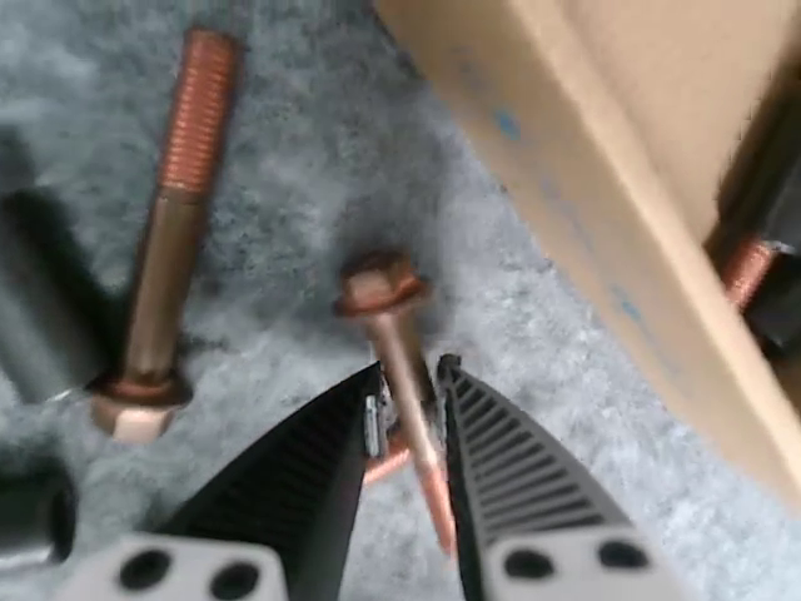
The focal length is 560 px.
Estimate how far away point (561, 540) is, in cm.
7.9
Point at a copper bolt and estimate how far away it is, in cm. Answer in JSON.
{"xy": [746, 269], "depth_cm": 13.5}
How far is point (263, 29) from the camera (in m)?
0.106
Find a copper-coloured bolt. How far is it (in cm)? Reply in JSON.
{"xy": [134, 403], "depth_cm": 11.6}
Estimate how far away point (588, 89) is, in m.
0.073
